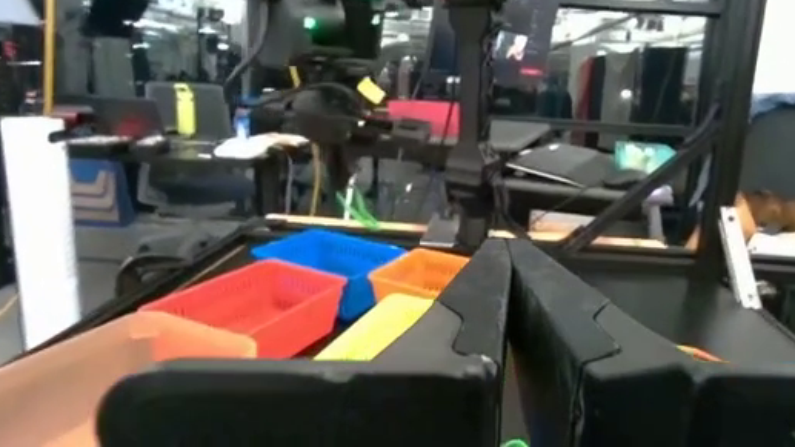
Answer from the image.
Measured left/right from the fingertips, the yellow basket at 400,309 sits 7 cm to the left.
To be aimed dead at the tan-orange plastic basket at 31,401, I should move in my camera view down.
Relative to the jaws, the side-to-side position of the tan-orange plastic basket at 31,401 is 30 cm to the left.
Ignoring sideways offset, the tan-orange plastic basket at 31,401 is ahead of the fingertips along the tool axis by 16 cm.
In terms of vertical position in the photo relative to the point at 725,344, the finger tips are further up.
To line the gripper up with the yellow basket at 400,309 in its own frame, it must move 23 cm down.
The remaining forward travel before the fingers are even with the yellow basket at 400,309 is 31 cm.
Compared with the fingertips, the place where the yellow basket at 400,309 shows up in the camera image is lower.
